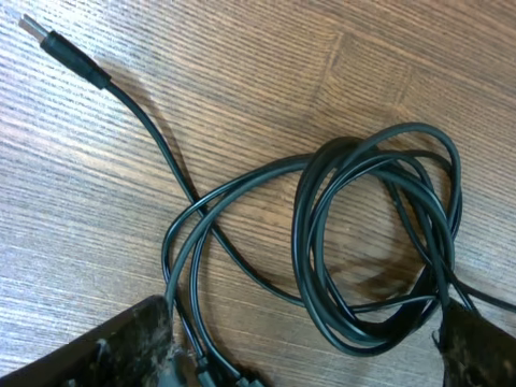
**For the fingers to point straight at the silver-tipped plug at [28, 25], how much horizontal and vertical travel is needed, in mm? Roughly is fine. Spell it out.**
Left: one hundred four millimetres; up: seventy-two millimetres.

**Would the silver-tipped plug at [28, 25] remain out ahead of the end effector after it moves 100 millimetres forward?**
No.

